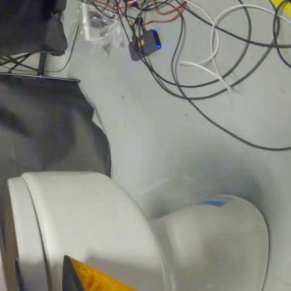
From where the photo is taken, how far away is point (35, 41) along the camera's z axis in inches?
43.17

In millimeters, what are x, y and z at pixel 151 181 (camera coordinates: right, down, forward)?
(18, 115, 706)

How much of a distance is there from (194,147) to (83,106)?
0.624 m

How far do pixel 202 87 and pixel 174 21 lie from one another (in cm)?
18.7

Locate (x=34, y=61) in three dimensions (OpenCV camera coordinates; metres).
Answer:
(-0.660, -0.640, 1.420)

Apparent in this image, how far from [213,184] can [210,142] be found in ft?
0.309

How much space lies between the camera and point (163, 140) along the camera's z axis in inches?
25.48

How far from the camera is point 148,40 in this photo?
60.9cm

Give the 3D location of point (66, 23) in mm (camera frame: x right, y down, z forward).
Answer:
(-343, -767, 1165)

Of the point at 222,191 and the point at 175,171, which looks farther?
the point at 175,171

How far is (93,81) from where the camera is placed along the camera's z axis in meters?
0.986

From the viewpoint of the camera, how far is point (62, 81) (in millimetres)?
1117

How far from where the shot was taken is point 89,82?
1019 mm

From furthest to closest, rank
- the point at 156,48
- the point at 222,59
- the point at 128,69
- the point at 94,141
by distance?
1. the point at 94,141
2. the point at 128,69
3. the point at 156,48
4. the point at 222,59

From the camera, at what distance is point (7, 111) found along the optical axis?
2.867 feet

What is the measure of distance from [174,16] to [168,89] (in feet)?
0.673

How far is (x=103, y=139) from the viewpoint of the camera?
963 millimetres

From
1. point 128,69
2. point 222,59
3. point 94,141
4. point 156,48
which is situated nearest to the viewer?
point 222,59

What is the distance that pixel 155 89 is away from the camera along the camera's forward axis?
650 millimetres

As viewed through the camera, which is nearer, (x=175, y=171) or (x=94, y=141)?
(x=175, y=171)

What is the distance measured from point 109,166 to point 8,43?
0.834 m

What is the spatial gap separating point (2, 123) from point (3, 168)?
207mm
